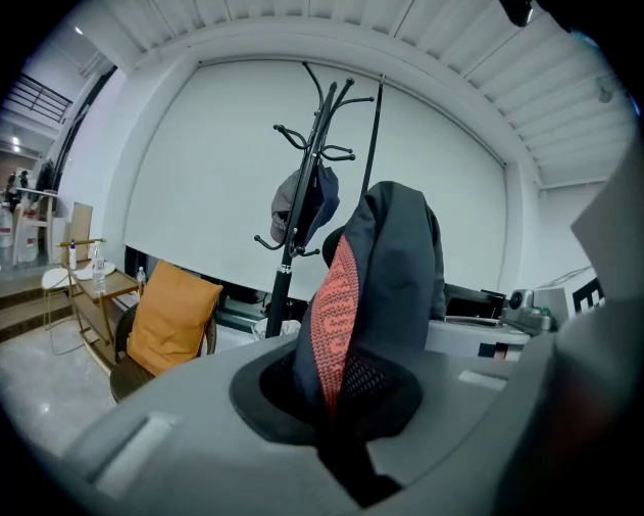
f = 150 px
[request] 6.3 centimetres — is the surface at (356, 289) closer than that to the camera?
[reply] nope
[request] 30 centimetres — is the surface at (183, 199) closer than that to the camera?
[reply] nope
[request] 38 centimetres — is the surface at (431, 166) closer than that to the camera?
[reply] nope
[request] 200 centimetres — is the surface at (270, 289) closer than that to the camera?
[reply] yep
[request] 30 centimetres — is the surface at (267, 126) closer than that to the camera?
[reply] nope
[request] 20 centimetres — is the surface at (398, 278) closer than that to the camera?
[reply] yep
